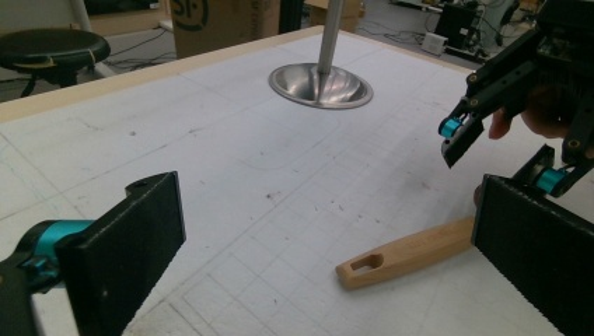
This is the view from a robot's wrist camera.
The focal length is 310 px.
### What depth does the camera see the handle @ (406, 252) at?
203 millimetres

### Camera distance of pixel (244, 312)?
172 millimetres

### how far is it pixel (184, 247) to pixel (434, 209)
205 millimetres

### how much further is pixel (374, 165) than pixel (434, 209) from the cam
40 millimetres

